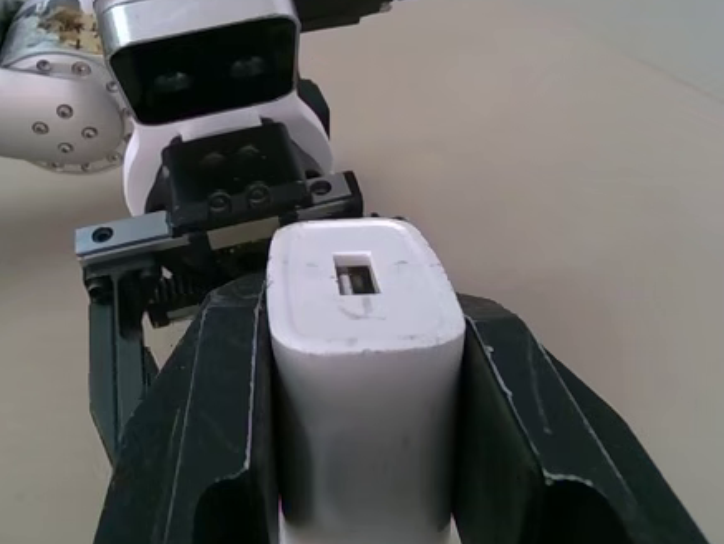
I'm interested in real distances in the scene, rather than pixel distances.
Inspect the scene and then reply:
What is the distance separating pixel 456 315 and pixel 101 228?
4.16 inches

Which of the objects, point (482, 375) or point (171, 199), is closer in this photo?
point (482, 375)

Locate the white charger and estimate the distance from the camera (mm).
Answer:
(363, 390), 71 mm

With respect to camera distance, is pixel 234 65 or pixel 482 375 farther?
pixel 234 65

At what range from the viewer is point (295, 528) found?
0.08m

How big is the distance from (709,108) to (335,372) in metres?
0.36

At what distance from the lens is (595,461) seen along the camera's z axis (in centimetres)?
6.4

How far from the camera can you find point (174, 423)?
2.40 inches

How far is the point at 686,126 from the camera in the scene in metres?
0.35

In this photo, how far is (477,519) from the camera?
75mm

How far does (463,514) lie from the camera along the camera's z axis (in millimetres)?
80

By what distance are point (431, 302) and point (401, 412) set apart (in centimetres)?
1.3

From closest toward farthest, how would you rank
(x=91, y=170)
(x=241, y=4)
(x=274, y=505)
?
(x=274, y=505) → (x=241, y=4) → (x=91, y=170)

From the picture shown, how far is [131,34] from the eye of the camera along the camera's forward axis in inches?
4.85

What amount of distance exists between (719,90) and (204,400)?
0.41 meters

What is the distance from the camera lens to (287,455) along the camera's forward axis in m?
0.08

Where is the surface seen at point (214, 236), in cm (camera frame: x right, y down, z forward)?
(-3.5, -0.9, 15.4)

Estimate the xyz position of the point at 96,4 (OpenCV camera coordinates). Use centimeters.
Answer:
(-5.3, -5.4, 12.5)
